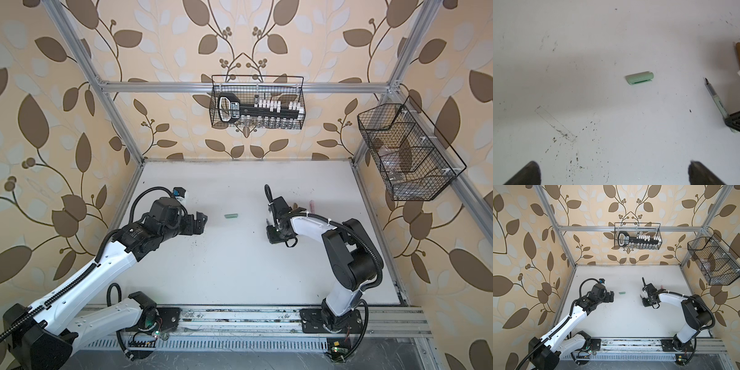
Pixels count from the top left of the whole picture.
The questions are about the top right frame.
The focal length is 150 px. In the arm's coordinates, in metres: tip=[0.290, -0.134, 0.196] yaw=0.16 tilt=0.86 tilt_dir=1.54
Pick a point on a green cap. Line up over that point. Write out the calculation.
Green cap: at (639, 78)
Going straight down, the gripper lands at: (591, 156)
Error right in the picture ≈ 0.091 m
Error up in the picture ≈ 0.137 m
Picture right, in the arm's axes = (cos(yaw), sin(yaw)) = (cos(0.16), sin(0.16)) = (0.987, 0.159)
Picture up, in the arm's axes = (-sin(yaw), cos(yaw)) = (-0.159, 0.987)
Move = error right × picture right + error up × picture up = 0.091 × (0.987, 0.159) + 0.137 × (-0.159, 0.987) = (0.068, 0.150) m
New position = tip + move = (0.290, -0.134) + (0.068, 0.150) = (0.358, 0.016) m
Length of the move = √(0.068² + 0.150²) = 0.165 m
Lined up already (within 0.02 m)? 0.165 ≥ 0.02, so no
